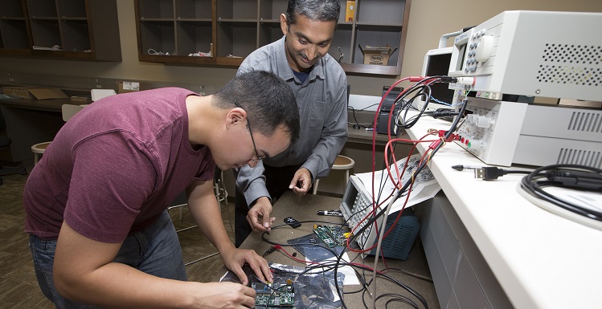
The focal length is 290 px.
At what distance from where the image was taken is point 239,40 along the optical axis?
3.17 metres

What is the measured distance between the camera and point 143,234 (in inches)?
40.2

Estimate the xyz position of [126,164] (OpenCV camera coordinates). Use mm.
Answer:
(-349, 21, 583)

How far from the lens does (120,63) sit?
3.64 m

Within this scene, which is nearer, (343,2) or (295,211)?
(295,211)

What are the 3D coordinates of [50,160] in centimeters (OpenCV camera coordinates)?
(-64, 1, 74)

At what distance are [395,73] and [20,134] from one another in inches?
166

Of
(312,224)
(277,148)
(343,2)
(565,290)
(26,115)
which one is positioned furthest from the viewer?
(26,115)

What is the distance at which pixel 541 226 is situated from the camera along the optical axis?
386 millimetres

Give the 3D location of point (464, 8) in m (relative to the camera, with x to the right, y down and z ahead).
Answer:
(1.50, -1.34, 2.67)

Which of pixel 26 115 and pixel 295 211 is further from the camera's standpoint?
pixel 26 115

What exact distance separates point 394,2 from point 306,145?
1991 millimetres

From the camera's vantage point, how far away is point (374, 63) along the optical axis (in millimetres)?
2602

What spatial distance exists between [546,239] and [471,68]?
0.49 m

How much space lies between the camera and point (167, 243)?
1.13 metres

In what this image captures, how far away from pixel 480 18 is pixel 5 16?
5204mm

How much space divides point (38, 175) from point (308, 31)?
3.33ft

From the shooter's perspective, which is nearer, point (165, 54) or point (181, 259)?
point (181, 259)

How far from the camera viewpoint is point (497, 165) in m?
0.65

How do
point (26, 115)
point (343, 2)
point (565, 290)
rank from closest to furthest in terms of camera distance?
point (565, 290) → point (343, 2) → point (26, 115)

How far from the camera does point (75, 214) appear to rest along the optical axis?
0.56 m

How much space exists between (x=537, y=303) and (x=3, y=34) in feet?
17.1

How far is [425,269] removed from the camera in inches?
35.4
